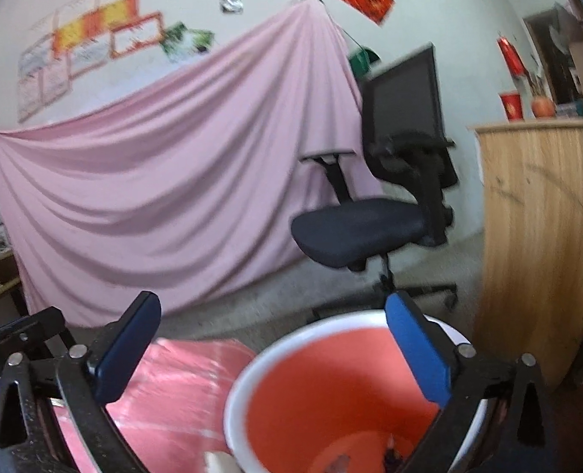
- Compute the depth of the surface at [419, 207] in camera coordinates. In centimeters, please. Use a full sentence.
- The surface at [419, 207] appears at a camera distance of 69.4 cm.
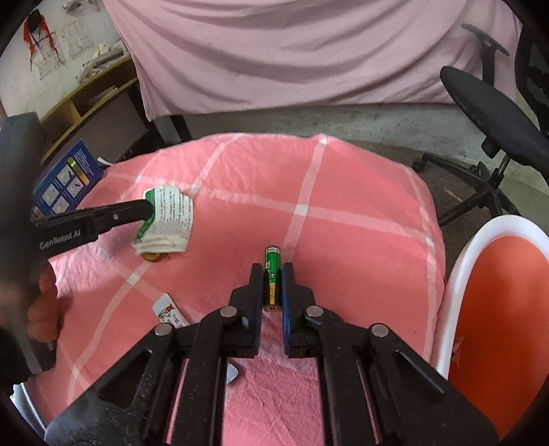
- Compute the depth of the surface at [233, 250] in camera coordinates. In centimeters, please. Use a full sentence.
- The surface at [233, 250] appears at a camera distance of 13.6 cm.
